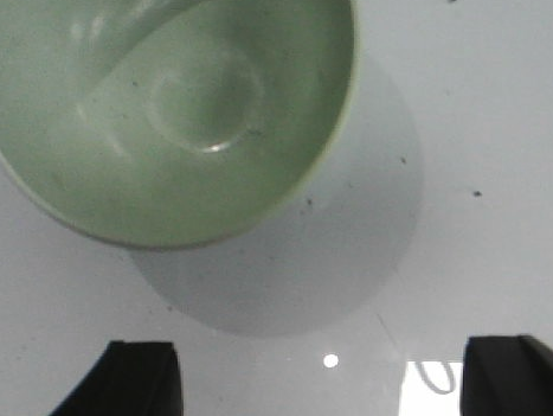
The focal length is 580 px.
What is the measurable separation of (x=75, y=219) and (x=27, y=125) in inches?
1.85

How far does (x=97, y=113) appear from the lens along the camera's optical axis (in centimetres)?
26.2

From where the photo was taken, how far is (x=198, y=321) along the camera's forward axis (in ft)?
0.839

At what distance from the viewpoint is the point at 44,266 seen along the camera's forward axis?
0.869 feet

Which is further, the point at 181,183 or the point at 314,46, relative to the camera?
the point at 181,183

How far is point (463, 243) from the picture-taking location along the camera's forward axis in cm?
24.3

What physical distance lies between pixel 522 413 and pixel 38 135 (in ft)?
0.648

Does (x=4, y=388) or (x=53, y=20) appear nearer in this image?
(x=53, y=20)

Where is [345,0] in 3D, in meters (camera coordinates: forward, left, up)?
(0.202, -0.024, 0.071)

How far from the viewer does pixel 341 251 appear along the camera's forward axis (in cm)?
24.9

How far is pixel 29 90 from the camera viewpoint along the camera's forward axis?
0.753 feet

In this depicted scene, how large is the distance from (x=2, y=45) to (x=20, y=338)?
0.125 metres

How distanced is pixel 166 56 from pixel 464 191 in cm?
14.3

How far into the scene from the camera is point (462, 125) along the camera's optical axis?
24.6cm

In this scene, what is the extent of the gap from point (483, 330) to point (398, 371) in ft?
0.130

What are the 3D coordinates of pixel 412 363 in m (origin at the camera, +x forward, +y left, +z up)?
(0.243, -0.058, -0.066)

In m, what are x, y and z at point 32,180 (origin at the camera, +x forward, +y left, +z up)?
(0.209, 0.084, 0.009)

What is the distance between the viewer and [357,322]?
24.7 cm

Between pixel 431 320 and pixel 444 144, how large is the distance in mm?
75

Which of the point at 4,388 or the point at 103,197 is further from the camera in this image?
the point at 4,388

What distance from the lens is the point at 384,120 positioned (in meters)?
0.250
